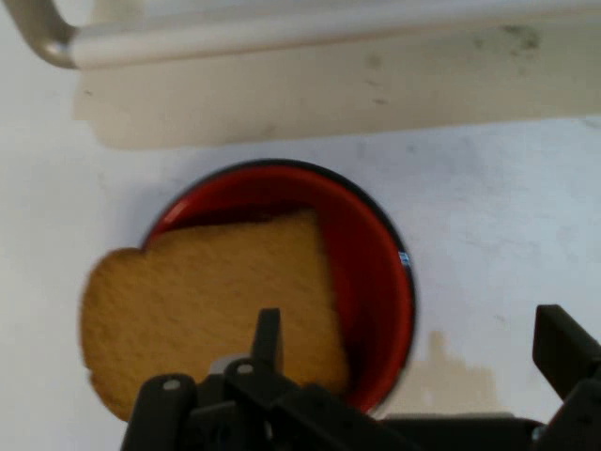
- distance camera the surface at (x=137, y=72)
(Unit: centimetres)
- 38.2 centimetres.
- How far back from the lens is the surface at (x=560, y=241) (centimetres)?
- 31.9 centimetres.
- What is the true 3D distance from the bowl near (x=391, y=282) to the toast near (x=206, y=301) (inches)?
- 3.8 inches.
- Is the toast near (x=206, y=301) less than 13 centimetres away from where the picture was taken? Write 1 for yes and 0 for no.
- 0
